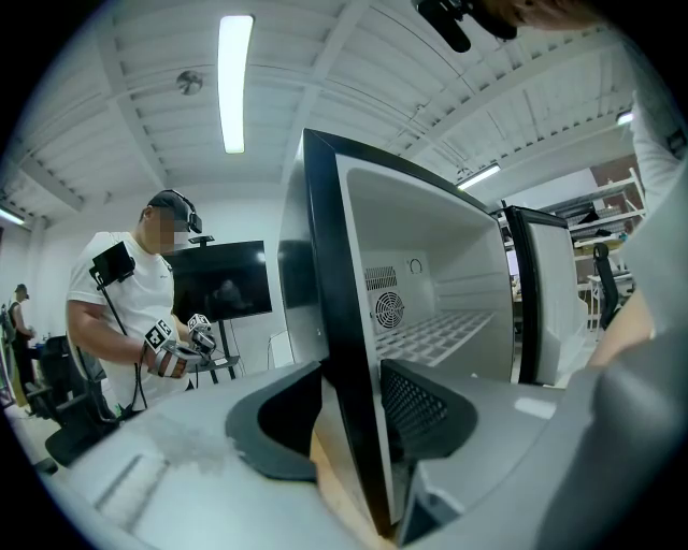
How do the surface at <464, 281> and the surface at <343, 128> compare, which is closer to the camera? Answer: surface at <464, 281>
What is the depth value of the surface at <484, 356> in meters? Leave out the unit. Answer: 0.31
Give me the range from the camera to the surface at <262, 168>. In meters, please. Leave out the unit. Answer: 1.82
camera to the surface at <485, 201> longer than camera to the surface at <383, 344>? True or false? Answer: True.
